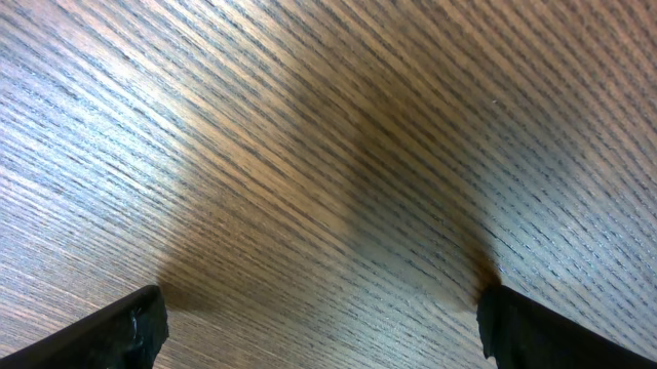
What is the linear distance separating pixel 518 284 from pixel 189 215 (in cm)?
9.5

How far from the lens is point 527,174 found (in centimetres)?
8.2

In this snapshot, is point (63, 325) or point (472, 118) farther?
point (63, 325)

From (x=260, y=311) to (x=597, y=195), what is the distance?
98 millimetres

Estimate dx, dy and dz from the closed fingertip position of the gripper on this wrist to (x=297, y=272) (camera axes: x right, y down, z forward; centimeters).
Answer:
(-0.9, -0.9, 0.0)

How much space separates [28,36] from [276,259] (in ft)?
0.25

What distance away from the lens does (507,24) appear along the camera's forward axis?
0.07 m

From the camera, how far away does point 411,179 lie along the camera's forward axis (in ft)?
0.27

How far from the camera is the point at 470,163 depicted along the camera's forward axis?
0.265 ft

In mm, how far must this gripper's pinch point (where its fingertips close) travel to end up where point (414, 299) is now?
26

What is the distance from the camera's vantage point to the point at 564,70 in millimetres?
71

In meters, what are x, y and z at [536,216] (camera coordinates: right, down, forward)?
(0.054, 0.008, 0.086)

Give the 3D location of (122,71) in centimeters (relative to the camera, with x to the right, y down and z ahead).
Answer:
(-4.6, -2.5, 7.3)

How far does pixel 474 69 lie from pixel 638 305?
3.55 inches

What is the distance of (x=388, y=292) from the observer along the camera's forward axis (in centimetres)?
9.8

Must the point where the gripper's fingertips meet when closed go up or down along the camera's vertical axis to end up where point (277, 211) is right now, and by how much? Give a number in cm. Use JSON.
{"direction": "up", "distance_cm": 2.7}

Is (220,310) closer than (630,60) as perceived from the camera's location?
No

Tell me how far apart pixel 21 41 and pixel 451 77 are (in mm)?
93

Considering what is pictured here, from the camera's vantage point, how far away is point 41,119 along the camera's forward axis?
78 millimetres

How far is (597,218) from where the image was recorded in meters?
0.09

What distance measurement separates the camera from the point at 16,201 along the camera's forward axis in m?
0.09

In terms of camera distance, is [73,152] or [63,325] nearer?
[73,152]

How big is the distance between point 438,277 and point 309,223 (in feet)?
0.13

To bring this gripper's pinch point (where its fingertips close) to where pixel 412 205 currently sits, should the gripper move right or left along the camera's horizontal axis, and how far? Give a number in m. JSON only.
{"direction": "right", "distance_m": 0.022}

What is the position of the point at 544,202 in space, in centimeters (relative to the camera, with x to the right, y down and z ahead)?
(5.5, 0.4, 8.5)
